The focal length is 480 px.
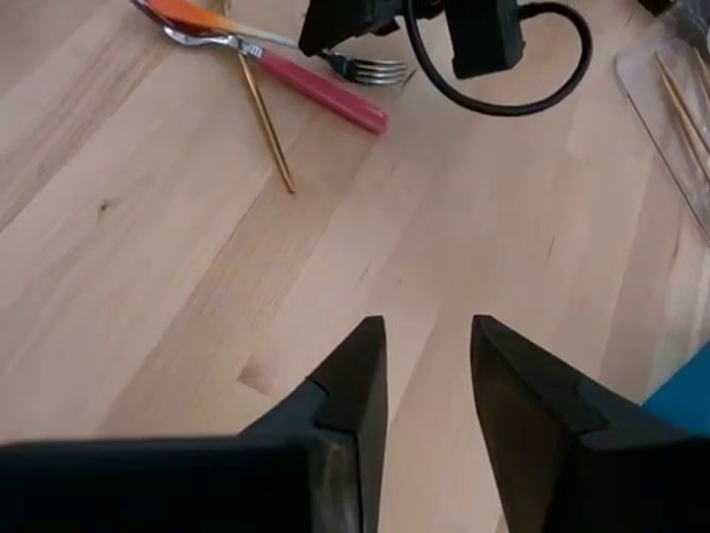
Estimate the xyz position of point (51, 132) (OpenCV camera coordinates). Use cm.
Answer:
(-16.6, -7.3, 26.8)

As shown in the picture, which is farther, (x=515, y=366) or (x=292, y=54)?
(x=292, y=54)

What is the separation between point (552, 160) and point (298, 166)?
220 mm

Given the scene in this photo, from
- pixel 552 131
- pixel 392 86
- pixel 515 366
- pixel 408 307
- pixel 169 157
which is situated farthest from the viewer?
pixel 552 131

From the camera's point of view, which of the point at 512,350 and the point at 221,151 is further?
the point at 221,151

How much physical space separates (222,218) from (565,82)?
0.33 meters

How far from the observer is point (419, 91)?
36.4cm

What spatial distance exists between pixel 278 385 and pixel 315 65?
0.720ft

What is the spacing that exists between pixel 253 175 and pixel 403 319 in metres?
0.13

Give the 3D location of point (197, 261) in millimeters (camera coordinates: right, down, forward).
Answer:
(-89, -3, 277)

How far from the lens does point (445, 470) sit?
29.4 centimetres

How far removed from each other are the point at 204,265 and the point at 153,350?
0.05m

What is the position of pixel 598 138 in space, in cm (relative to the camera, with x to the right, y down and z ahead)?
(22.0, -11.6, 42.2)

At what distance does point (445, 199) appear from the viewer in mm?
347

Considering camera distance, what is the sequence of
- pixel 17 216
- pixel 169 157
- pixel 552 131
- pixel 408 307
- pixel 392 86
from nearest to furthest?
pixel 17 216
pixel 169 157
pixel 408 307
pixel 392 86
pixel 552 131

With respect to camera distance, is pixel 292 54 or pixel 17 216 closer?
pixel 17 216

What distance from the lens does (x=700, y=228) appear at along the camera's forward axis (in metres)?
0.44

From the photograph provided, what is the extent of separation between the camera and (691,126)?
18.21 inches

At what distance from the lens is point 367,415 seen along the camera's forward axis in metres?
0.07

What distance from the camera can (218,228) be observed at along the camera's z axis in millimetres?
285

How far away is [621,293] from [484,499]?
0.20 meters

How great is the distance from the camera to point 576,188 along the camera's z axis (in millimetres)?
396

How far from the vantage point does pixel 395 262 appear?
32.0 centimetres
